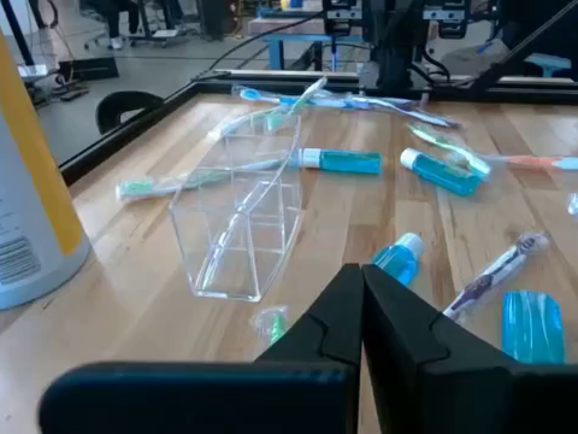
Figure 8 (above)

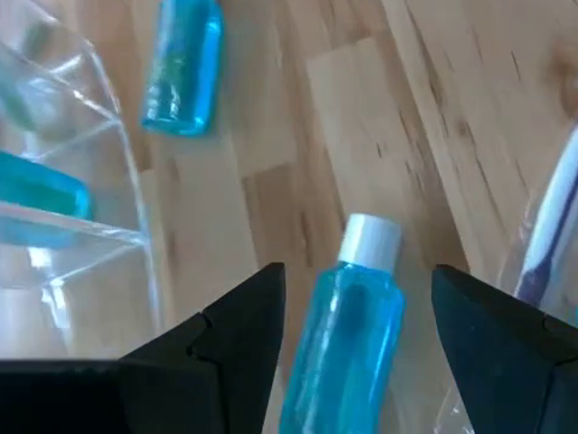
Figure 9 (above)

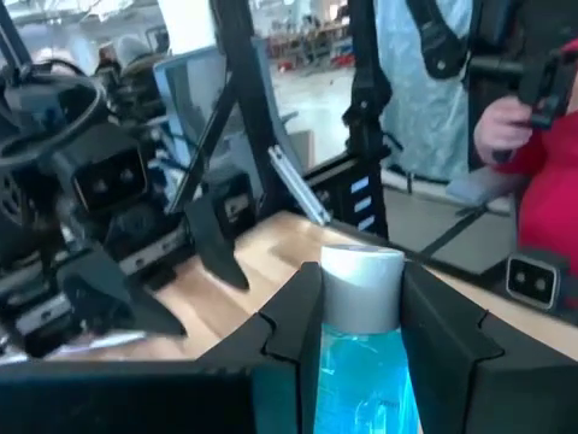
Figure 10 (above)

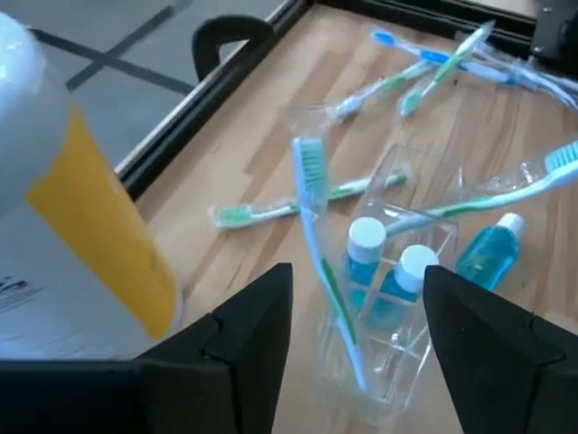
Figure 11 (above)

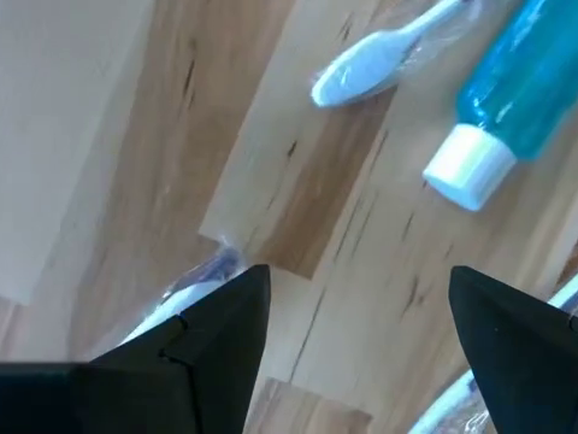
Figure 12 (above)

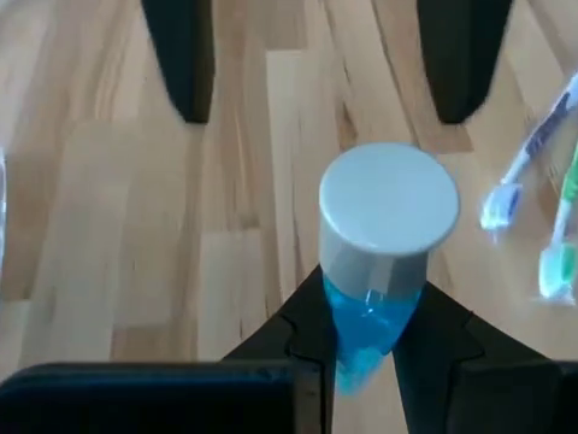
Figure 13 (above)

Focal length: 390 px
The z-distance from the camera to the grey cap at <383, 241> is fifty-seven millimetres.
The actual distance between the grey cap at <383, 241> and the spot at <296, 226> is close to one hundred seventy-three millimetres.
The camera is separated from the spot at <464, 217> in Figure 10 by two thousand three hundred ninety millimetres.
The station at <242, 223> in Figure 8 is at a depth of three hundred eighty-seven millimetres.
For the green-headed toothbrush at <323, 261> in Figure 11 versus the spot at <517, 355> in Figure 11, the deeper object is the green-headed toothbrush at <323, 261> in Figure 11.
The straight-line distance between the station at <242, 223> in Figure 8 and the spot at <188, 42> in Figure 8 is five thousand two hundred fifty-one millimetres.
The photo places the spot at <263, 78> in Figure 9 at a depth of two hundred four millimetres.
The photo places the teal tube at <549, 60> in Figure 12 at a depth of one hundred sixteen millimetres.
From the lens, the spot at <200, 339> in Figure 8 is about two hundred seventy-four millimetres away.
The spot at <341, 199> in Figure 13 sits sixty-two millimetres from the camera.
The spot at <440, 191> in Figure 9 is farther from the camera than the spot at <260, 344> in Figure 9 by eighty-five millimetres.
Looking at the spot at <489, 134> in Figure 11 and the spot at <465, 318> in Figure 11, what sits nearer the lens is the spot at <465, 318> in Figure 11.
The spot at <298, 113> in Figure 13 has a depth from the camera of two hundred sixty-seven millimetres.
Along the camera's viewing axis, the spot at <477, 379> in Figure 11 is seventy-three millimetres out.
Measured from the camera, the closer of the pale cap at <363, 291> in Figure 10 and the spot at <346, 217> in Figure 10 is the pale cap at <363, 291> in Figure 10.
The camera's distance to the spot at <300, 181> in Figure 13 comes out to two hundred forty-three millimetres.
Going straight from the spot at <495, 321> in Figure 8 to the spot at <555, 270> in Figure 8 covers eighty-eight millimetres.
